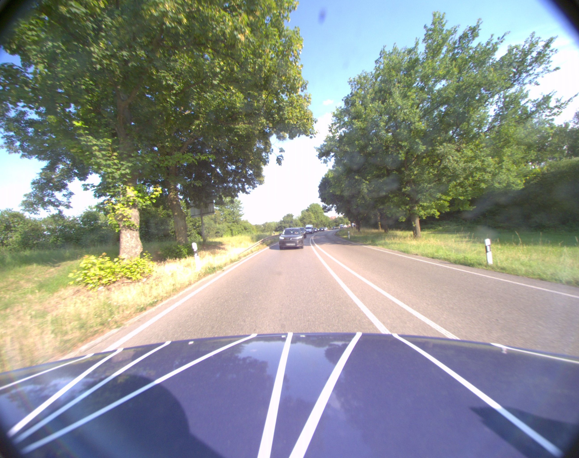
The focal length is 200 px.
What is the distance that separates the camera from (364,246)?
1626cm

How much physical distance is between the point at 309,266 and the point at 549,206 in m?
36.9

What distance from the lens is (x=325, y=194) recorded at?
36.8m

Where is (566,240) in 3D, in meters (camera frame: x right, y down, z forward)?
(21.96, 0.73, 16.17)

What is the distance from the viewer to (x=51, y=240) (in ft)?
50.9

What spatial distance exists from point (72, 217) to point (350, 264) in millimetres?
24449

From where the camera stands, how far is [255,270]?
333 inches

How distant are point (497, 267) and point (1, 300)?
48.6 feet

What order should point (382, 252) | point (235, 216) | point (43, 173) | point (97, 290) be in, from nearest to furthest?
point (97, 290) < point (43, 173) < point (382, 252) < point (235, 216)

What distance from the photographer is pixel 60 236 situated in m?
15.8

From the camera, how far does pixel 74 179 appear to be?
9715 mm

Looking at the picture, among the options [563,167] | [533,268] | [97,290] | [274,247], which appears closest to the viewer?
[97,290]

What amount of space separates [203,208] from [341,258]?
37.0 ft

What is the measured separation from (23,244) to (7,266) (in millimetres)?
12914

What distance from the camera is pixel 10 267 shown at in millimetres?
6575

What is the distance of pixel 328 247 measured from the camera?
16.4 meters

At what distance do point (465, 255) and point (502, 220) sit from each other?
31076 millimetres

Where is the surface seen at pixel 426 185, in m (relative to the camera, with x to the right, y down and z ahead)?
(9.09, -3.07, 13.63)

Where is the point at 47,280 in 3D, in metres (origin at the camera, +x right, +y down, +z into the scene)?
(-7.86, 1.59, 6.56)

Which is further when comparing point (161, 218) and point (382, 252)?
point (161, 218)

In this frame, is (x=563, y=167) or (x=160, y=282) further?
(x=563, y=167)

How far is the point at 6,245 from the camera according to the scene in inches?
574
